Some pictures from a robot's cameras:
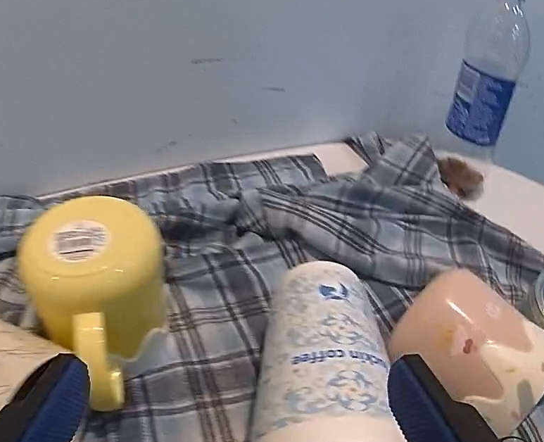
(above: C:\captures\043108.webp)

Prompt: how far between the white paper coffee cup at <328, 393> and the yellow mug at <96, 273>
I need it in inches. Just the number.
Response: 5.0

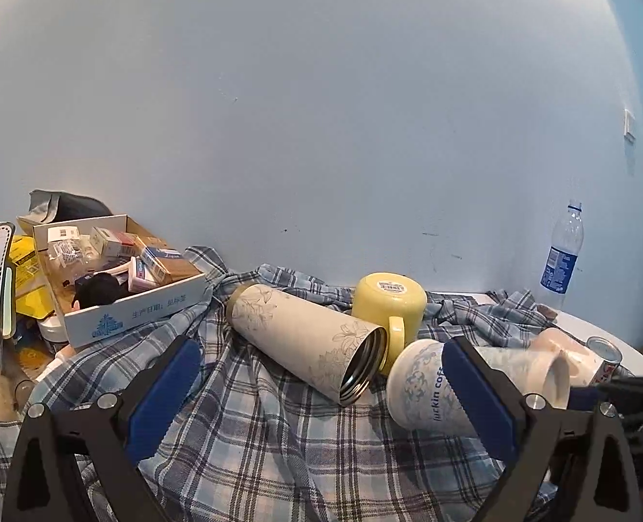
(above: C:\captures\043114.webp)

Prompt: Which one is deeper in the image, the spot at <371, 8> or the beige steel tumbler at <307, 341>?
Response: spot at <371, 8>

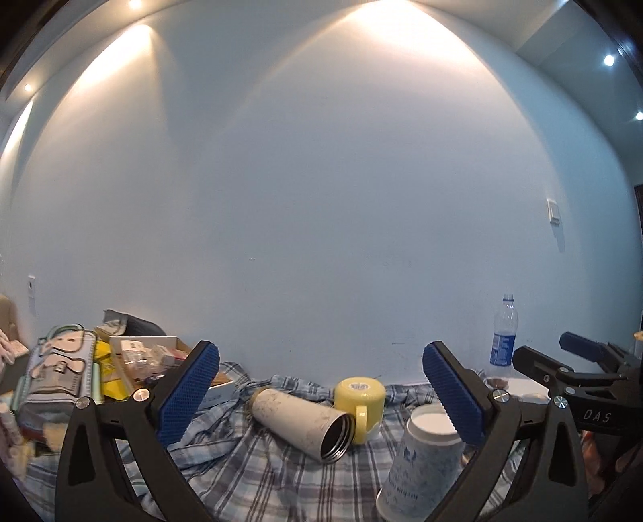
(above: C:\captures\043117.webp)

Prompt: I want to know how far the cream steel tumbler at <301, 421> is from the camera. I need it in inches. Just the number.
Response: 11.6

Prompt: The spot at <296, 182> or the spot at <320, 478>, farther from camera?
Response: spot at <296, 182>

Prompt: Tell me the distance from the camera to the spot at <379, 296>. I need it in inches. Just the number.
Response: 22.5

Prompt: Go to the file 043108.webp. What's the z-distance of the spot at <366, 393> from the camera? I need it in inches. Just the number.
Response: 7.1

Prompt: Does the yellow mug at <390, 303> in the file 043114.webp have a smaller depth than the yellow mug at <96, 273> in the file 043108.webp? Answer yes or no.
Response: no

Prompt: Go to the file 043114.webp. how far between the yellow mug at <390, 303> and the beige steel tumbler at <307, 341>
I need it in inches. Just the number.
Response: 3.9

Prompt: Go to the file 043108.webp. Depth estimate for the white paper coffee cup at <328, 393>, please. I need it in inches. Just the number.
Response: 7.1

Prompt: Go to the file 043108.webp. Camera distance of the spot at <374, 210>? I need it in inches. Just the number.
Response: 15.1

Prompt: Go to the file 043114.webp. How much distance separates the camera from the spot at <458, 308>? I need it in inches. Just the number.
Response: 16.8

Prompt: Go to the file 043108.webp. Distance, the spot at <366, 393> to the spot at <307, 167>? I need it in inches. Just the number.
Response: 12.2

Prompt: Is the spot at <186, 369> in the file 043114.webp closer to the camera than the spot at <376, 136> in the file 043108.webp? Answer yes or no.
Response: yes

